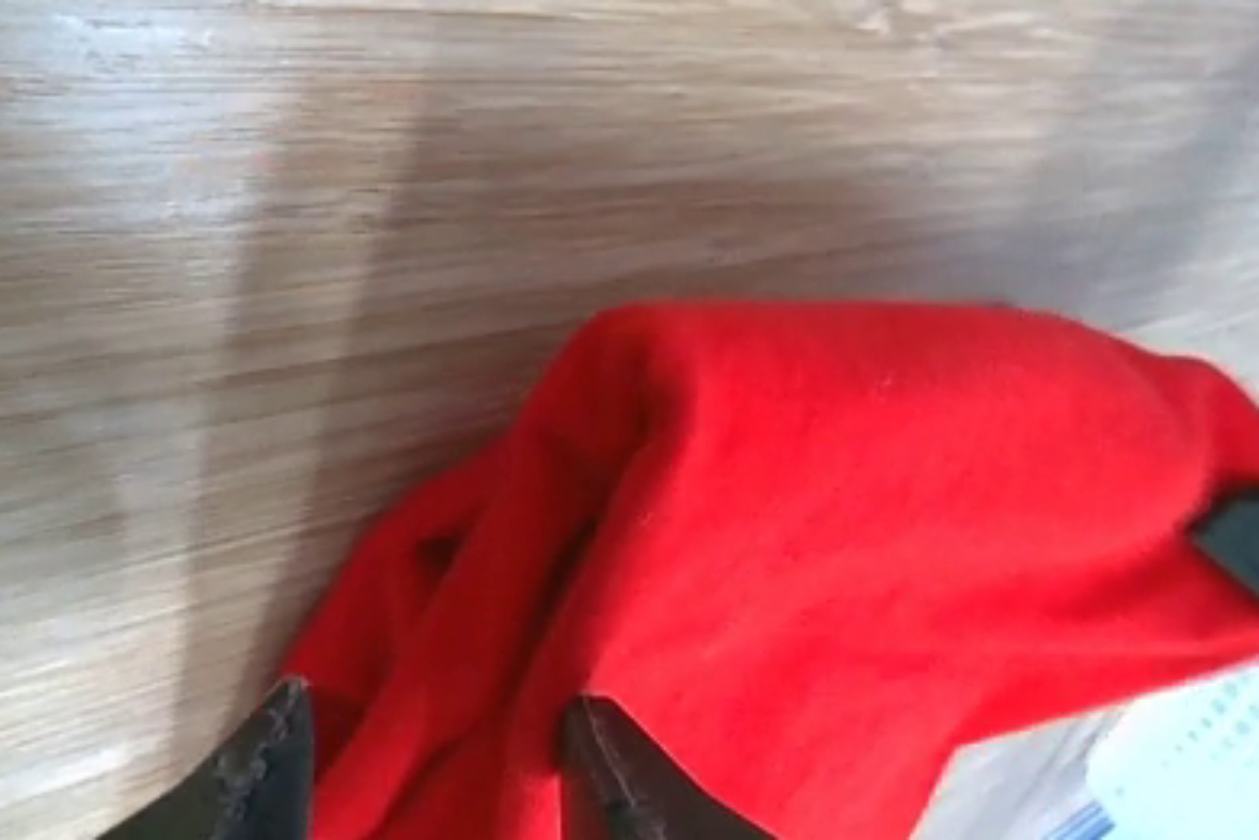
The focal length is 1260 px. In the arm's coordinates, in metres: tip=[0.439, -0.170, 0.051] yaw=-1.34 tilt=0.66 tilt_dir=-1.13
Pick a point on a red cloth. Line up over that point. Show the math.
Red cloth: at (847, 540)
Going straight down, the gripper lands at: (287, 540)
Offset right in the image ≈ 0.070 m
Offset up in the image ≈ -0.009 m
Image right, in the arm's axes = (cos(yaw), sin(yaw)) = (cos(-1.34), sin(-1.34)) = (0.229, -0.973)
Image up, in the arm's axes = (-sin(yaw), cos(yaw)) = (0.973, 0.229)
Move = offset right * image right + offset up * image up = 0.070 * (0.229, -0.973) + (-0.009) * (0.973, 0.229) = (0.007, -0.070) m
New position = tip + move = (0.439, -0.170) + (0.007, -0.070) = (0.446, -0.240) m
Distance to move = sqrt(0.007^2 + (-0.070)^2) = 0.070 m
Lined up before the move (within 0.02 m)? 0.070 >= 0.02, so no
